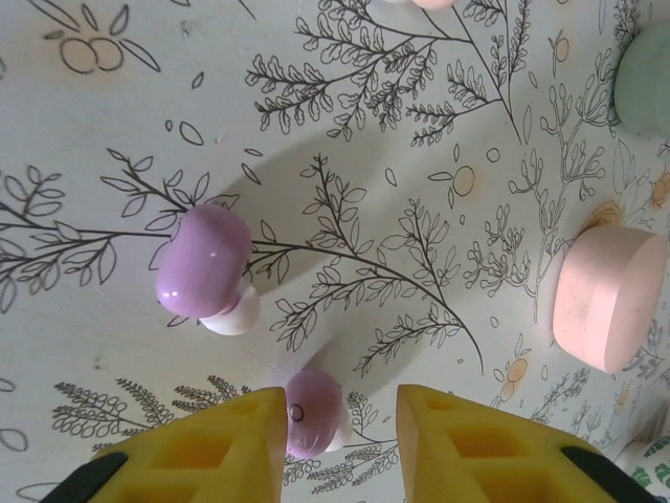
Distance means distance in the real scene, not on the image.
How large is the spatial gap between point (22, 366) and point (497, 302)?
0.137 metres

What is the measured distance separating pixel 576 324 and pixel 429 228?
0.285 ft

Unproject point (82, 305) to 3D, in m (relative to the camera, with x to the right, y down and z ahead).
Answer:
(-0.047, 0.010, 0.075)

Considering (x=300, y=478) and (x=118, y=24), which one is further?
(x=300, y=478)

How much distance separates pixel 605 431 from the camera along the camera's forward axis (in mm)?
253

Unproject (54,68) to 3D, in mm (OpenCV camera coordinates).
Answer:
(-44, -29, 63)

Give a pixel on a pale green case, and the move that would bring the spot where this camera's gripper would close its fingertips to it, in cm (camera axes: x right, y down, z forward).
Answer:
(649, 73), offset (10.4, -9.5, 4.3)

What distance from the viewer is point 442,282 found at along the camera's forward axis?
0.128 metres

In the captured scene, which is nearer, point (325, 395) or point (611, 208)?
point (325, 395)

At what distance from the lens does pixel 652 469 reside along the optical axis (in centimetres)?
25.3

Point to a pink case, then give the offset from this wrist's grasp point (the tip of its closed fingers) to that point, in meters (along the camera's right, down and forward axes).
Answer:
(606, 298), offset (0.096, -0.019, 0.054)

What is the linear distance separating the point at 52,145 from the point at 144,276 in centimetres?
2.7

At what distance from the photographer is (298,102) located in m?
0.086

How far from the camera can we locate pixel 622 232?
154mm

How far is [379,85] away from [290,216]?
0.122 ft

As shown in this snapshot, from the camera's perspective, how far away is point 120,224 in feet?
0.244

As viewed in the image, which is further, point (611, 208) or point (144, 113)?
point (611, 208)

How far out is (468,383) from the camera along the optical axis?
0.152 m

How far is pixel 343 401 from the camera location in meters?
0.119
